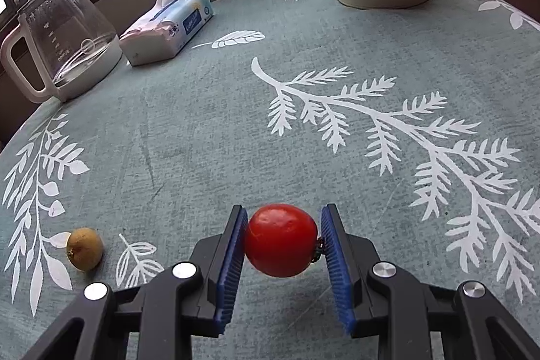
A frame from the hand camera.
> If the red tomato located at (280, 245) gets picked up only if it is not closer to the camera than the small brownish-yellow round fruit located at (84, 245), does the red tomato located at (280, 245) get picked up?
No
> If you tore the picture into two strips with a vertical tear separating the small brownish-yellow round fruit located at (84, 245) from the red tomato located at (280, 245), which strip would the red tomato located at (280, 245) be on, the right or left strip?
Right
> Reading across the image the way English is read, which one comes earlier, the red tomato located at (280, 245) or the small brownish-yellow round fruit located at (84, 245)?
The small brownish-yellow round fruit
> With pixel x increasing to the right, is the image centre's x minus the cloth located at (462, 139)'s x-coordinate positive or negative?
Negative
